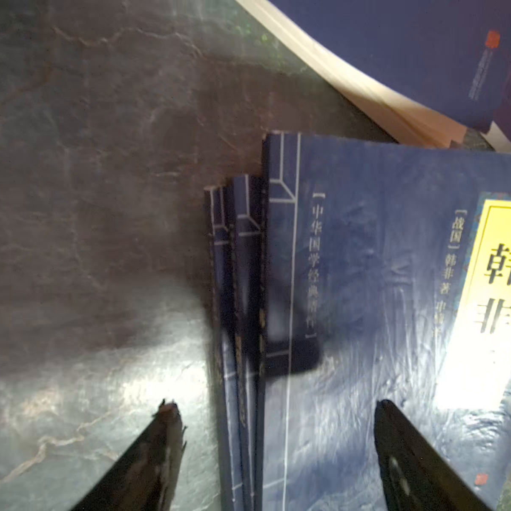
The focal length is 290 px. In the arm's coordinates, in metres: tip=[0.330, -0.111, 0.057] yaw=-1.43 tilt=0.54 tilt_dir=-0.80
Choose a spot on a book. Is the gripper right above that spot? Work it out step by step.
Book: at (428, 251)
Where the gripper would land: (266, 397)
Offset right in the picture ~ 0.066 m
Offset up in the picture ~ 0.047 m
Picture right, in the arm's axes = (cos(yaw), sin(yaw)) = (cos(-1.43), sin(-1.43)) = (0.140, -0.990)
Picture up, in the arm's axes = (-sin(yaw), cos(yaw)) = (0.990, 0.140)
Move = offset right * picture right + offset up * picture up = 0.066 * (0.140, -0.990) + 0.047 * (0.990, 0.140) = (0.056, -0.059) m
Goal = tip + move = (0.330, -0.111) + (0.056, -0.059) = (0.386, -0.170) m
Length of the move = sqrt(0.056**2 + (-0.059)**2) = 0.081 m
Lined up (within 0.02 m)? 0.081 >= 0.02, so no
